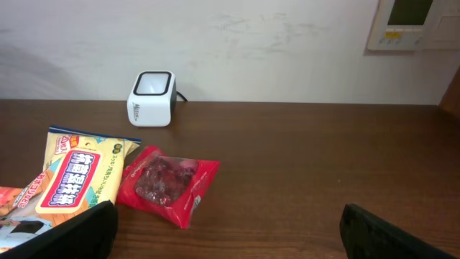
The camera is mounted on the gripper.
<question>how much to nudge the hand left or right for the red bag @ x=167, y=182</question>
<answer>Left by 7.8 cm.</answer>
<question>How far must the jaws travel forward to reach the level of the red bag?</question>
<answer>About 16.8 cm.</answer>
